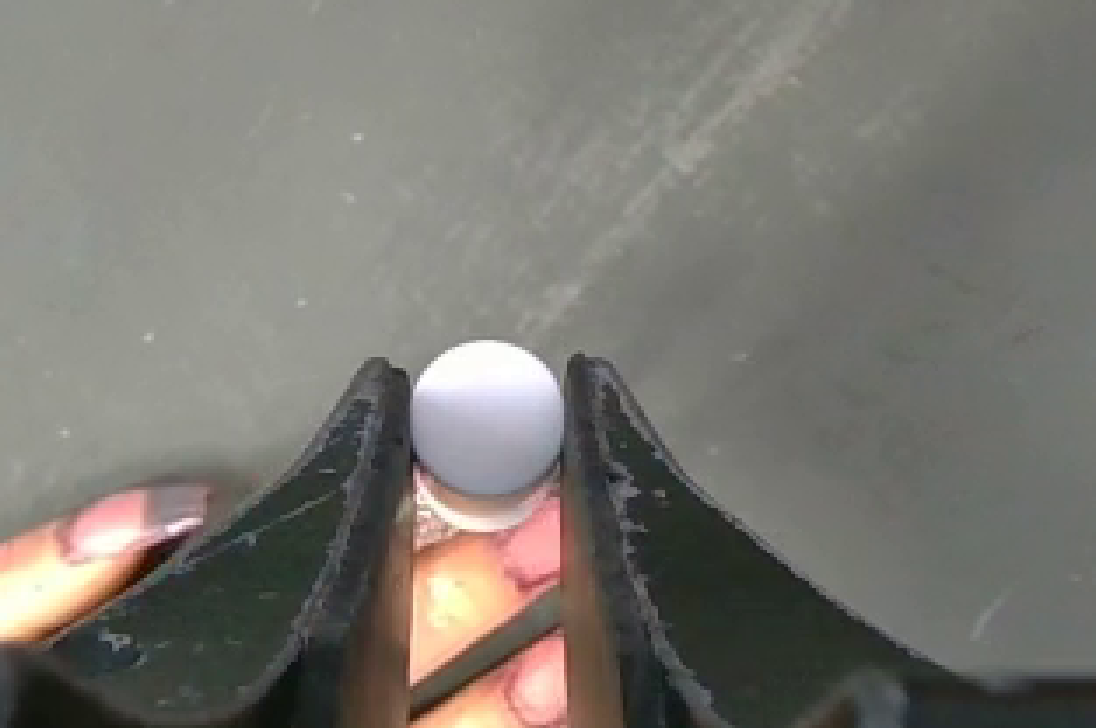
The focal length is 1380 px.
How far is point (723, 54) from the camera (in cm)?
18.2
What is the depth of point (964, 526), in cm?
17.7
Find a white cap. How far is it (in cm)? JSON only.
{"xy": [488, 400], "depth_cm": 13.3}
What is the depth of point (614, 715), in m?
0.077
